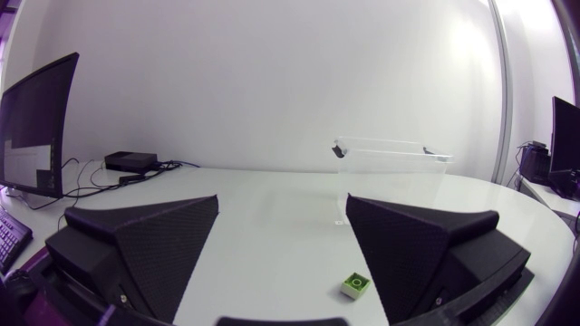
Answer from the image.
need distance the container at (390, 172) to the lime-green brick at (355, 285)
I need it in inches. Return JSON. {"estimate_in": 9.9}
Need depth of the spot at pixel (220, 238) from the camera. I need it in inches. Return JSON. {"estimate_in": 14.3}
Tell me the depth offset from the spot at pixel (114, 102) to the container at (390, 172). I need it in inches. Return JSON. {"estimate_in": -13.2}
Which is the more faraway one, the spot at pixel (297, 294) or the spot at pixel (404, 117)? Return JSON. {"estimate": "spot at pixel (404, 117)"}
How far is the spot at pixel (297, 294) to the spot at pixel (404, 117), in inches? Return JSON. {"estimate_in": 31.9}
